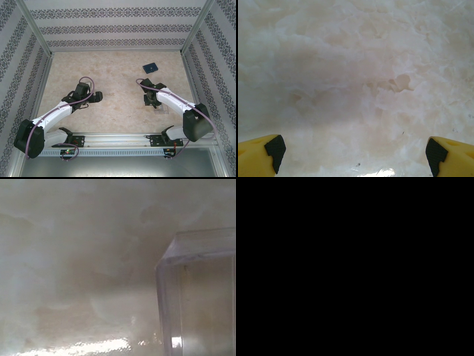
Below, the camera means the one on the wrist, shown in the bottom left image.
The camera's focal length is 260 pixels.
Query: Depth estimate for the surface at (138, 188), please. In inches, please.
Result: 5.2
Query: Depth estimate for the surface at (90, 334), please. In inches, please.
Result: 5.7
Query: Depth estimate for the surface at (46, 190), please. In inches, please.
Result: 5.1
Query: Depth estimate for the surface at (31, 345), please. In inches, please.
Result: 5.7
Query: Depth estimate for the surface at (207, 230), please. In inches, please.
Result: 5.5
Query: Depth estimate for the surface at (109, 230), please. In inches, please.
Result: 5.3
